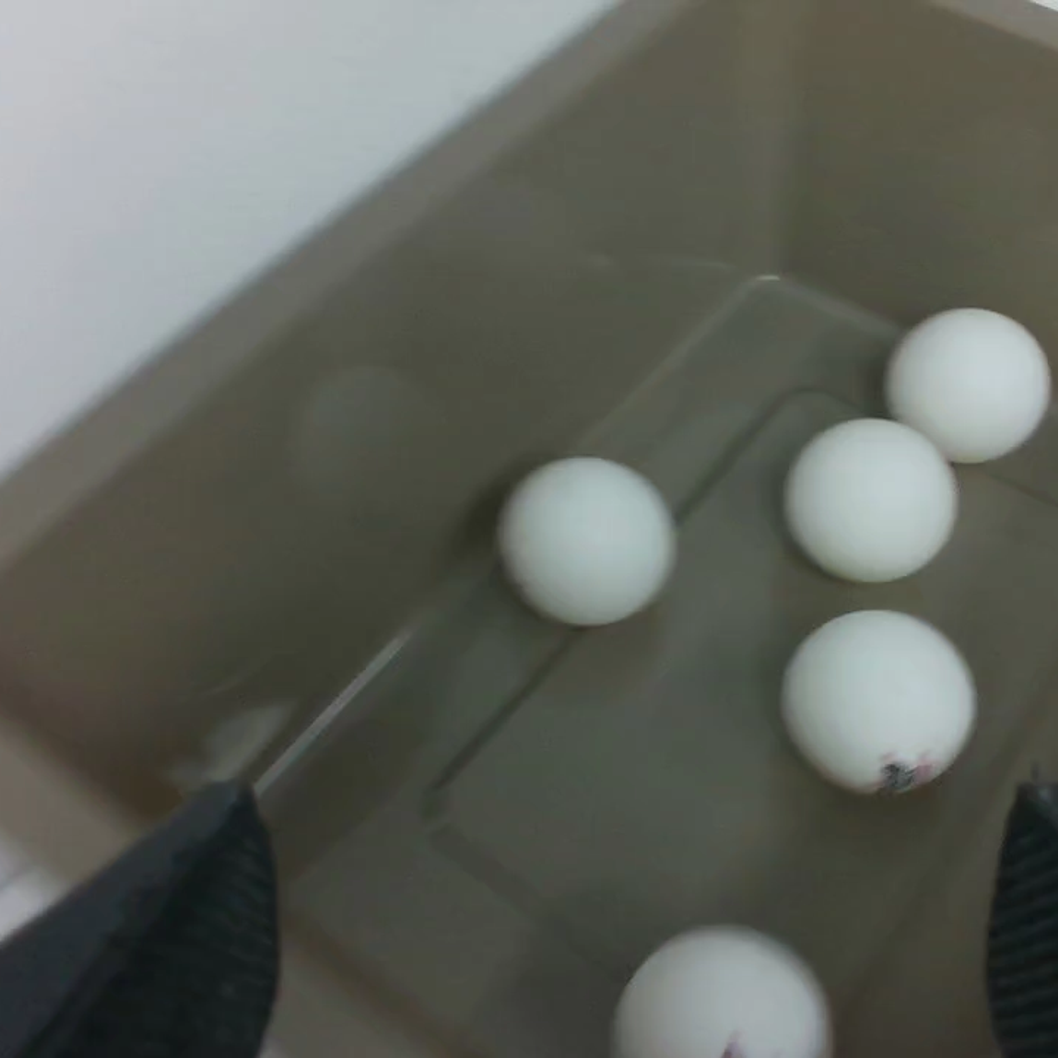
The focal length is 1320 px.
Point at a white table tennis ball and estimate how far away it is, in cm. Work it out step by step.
Location: (877, 681)
Endpoints: (783, 701), (974, 701)
Apparent size = 974 - 783 = 191 px
Physical size ≈ 3.9 cm
Depth = focal length × physical size / apparent size = 1320 × 3.9 / 191 = 27.0 cm
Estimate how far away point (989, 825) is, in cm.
28.7
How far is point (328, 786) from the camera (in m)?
0.287
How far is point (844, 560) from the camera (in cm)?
30.9
